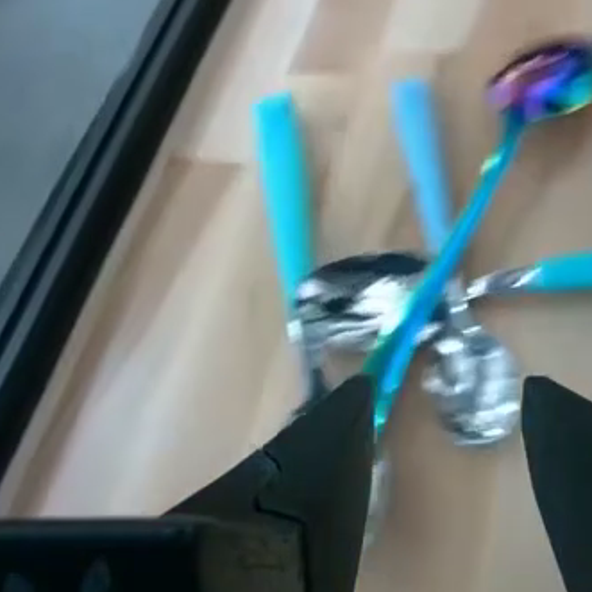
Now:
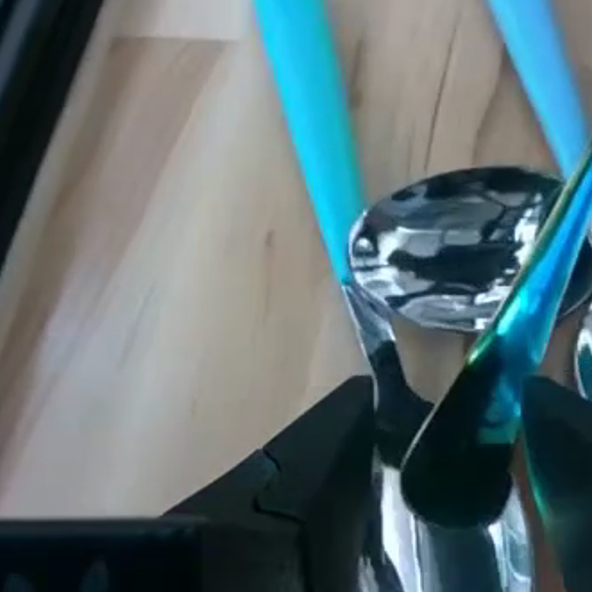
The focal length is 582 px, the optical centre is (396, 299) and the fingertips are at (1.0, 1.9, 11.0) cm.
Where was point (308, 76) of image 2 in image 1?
[287, 190]
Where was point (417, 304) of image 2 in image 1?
[336, 332]
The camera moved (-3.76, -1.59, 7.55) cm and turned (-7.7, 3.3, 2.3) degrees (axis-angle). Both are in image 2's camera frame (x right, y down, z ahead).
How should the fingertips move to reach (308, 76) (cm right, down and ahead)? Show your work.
Same point in image 1: (287, 190)
Lens distortion: small
With the camera's turn undone = (287, 190) rotated by (7.7, -3.3, -2.3) degrees = (241, 110)
Disparity in x = 241 − 308 = -67 px
Pixels from centre = 241 − 396 = -155 px
Depth = (focal length × move right − pixels from centre × move ahead) ÷ disparity = (582 × (-3.76) − (-155) × 7.55) ÷ (-67) = (-2188.32 − (-1170.25)) ÷ (-67) = -1018.07 ÷ (-67) = 15.2 cm
Right of the camera = (x − centre x) × depth ÷ focal length = (308 − 396) × 15.2 ÷ 582 = -2.3 cm
Down from the camera = (y − centre y) × depth ÷ focal length = (76 − 299) × 15.2 ÷ 582 = -5.8 cm
Offset = (right, down, depth) − fingertips = (-2.3, -5.8, 15.2) − (1.0, 1.9, 11.0) = (-3.3, -7.7, 4.2) cm
Between the fingers? no
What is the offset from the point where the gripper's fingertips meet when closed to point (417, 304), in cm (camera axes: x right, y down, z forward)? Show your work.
Same point in image 1: (336, 332)
Lens distortion: small
With the camera's turn undone = (336, 332) rotated by (7.7, -3.3, -2.3) degrees = (302, 257)
Disparity in x = 302 − 417 = -115 px
Pixels from centre = 302 − 396 = -94 px
Depth = (focal length × move right − pixels from centre × move ahead) ÷ disparity = (582 × (-3.76) − (-94) × 7.55) ÷ (-115) = (-2188.32 − (-709.7)) ÷ (-115) = -1478.62 ÷ (-115) = 12.9 cm
Right of the camera = (x − centre x) × depth ÷ focal length = (417 − 396) × 12.9 ÷ 582 = 0.5 cm
Down from the camera = (y − centre y) × depth ÷ focal length = (304 − 299) × 12.9 ÷ 582 = 0.1 cm
Offset = (right, down, depth) − fingertips = (0.5, 0.1, 12.9) − (1.0, 1.9, 11.0) = (-0.5, -1.8, 1.9) cm
Between the fingers? no
